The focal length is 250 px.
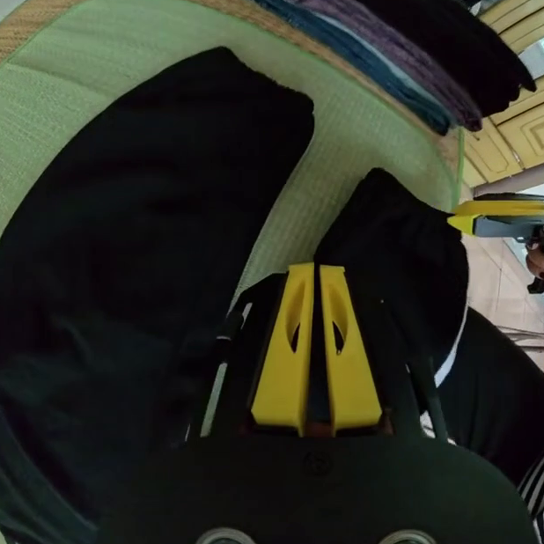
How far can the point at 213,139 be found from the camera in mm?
240

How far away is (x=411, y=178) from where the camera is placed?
338 millimetres

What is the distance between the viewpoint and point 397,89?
1.127 feet

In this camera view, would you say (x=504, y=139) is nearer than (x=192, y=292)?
No

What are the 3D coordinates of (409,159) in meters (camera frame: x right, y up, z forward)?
(0.220, 0.189, 0.342)

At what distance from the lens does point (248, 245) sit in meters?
0.250

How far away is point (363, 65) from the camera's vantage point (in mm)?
332

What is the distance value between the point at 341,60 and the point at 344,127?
16.7 centimetres

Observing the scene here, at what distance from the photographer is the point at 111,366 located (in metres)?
0.202

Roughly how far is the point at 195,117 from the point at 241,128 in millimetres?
52

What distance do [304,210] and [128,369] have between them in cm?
24.6

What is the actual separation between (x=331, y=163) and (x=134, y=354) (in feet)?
1.011

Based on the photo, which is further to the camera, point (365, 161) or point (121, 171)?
point (365, 161)

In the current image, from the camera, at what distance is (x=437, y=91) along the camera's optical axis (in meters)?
0.306

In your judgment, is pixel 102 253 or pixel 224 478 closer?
pixel 224 478

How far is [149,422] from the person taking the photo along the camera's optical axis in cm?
20.4

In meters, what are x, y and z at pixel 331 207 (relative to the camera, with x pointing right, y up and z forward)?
(0.070, 0.078, 0.287)

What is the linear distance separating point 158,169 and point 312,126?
192 mm

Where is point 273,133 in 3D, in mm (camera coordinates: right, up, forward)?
(-3, 158, 260)

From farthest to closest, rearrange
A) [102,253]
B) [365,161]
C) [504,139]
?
[504,139] > [365,161] > [102,253]

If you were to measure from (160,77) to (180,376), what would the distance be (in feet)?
1.073

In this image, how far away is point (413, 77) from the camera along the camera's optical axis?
312 mm

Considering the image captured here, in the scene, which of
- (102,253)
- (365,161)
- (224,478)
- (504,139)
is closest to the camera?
(224,478)
